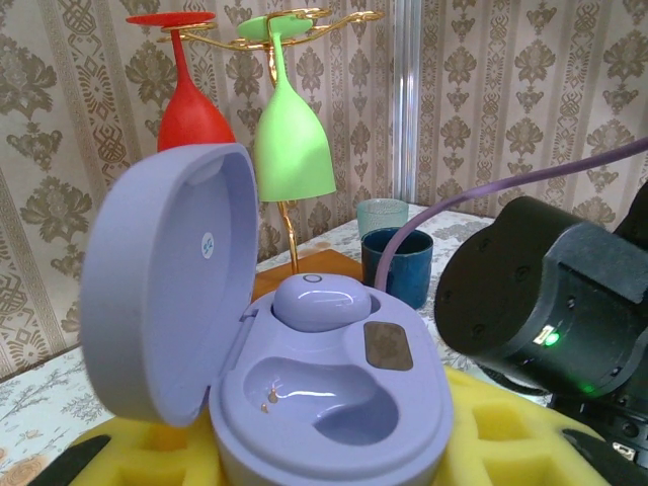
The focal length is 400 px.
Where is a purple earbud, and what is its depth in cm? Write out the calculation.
Location: (314, 303)
Endpoints: (273, 302), (371, 302)
Apparent size = 371 - 273 = 98 px
Real size: about 2.1 cm
Depth = focal length * real size / apparent size = 400 * 2.1 / 98 = 8.6 cm
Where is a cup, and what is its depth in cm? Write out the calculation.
Location: (377, 213)
Endpoints: (358, 219), (407, 211)
Apparent size = sqrt((407 - 358)^2 + (219 - 211)^2) = 50 px
Real size: about 7.1 cm
Depth = focal length * real size / apparent size = 400 * 7.1 / 50 = 56.8 cm
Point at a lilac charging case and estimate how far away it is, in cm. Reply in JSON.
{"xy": [347, 404], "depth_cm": 6.5}
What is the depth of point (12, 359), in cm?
42.7
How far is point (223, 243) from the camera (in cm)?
8.8
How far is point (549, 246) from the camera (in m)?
0.137
